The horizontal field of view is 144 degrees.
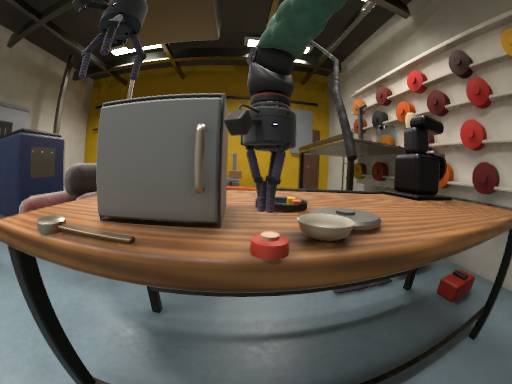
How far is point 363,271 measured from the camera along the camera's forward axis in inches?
11.31

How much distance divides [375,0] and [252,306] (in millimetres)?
4315

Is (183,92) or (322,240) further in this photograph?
(183,92)

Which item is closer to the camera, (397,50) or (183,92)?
(397,50)

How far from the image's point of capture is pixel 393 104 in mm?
2588

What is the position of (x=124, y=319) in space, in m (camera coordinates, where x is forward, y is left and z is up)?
(1.046, 0.943, -0.914)

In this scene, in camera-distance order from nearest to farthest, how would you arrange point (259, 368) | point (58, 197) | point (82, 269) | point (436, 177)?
point (82, 269)
point (259, 368)
point (436, 177)
point (58, 197)

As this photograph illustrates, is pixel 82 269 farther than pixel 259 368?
No

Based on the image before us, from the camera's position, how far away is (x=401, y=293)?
141.0 cm

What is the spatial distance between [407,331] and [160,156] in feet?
5.745

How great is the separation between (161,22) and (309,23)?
339.2cm

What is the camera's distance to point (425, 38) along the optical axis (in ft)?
5.914

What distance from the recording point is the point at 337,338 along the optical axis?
102.9 cm

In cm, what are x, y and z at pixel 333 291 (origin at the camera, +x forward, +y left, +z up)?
(159.5, -69.7, -89.5)

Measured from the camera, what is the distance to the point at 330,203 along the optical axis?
2.636 ft

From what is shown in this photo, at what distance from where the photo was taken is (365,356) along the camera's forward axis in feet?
2.690

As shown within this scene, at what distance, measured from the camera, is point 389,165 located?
2.840m

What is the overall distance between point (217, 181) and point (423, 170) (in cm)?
131.2

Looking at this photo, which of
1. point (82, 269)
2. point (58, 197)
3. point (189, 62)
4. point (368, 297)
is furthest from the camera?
point (189, 62)

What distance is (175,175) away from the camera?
0.377 metres

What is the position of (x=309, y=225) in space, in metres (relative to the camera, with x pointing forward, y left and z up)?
(0.329, -0.089, -0.056)

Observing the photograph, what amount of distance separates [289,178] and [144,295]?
524.3 cm

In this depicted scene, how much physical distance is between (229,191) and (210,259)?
2.859 feet
